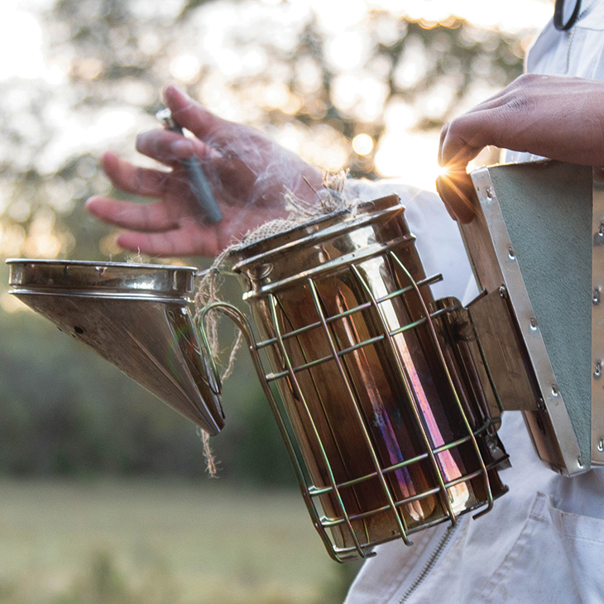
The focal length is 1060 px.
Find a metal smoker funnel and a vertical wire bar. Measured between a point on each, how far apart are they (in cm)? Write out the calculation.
Metal smoker funnel: at (129, 323), depth ≈ 59.7 cm
Vertical wire bar: at (360, 414), depth ≈ 58.0 cm
Offset in the image plane ≈ 13.8 cm
Depth offset = 59.7 − 58.0 = 1.7 cm
Distance = √(offset in the image plane² + depth offset²) = √(13.8² + 1.7²) = 13.9 cm
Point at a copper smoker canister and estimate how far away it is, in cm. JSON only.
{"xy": [368, 379], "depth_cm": 58.5}
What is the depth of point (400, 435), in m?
0.583
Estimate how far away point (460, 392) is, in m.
0.596
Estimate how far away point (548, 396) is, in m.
0.588
